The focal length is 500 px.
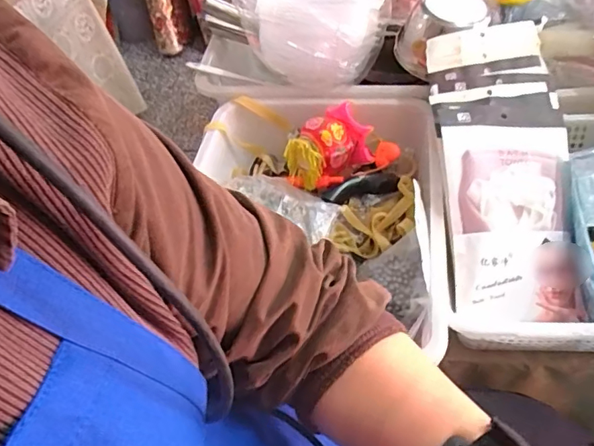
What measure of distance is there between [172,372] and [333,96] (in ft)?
2.180

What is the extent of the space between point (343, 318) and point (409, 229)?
41.5 cm

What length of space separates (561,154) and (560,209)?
7.5cm

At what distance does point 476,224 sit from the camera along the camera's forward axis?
1.932 ft

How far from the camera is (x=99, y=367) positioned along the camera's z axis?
0.179 metres

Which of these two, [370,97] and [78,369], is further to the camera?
[370,97]

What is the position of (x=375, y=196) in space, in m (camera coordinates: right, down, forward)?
(0.120, -0.040, 0.757)

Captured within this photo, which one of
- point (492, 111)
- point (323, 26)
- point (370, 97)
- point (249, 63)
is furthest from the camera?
point (249, 63)

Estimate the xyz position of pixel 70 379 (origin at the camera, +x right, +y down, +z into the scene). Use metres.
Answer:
(-0.074, 0.051, 0.169)

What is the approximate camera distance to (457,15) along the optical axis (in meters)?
0.757

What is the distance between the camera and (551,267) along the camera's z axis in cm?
58.8

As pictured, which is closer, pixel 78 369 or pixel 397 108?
pixel 78 369

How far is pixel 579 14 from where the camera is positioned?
2.714 feet

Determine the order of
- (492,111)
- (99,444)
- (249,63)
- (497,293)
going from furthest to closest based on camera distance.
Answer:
(249,63), (492,111), (497,293), (99,444)

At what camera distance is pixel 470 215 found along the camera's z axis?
1.944ft

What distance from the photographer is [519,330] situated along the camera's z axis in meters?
0.517

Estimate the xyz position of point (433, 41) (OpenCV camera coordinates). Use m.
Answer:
(0.204, -0.267, 0.742)

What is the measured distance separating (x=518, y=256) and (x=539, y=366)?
15.0 centimetres

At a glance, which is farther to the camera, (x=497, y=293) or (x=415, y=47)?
(x=415, y=47)

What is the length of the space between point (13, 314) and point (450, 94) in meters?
0.648

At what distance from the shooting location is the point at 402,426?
10.59 inches

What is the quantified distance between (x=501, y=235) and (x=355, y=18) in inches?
14.72

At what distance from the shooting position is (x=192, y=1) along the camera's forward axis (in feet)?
6.954
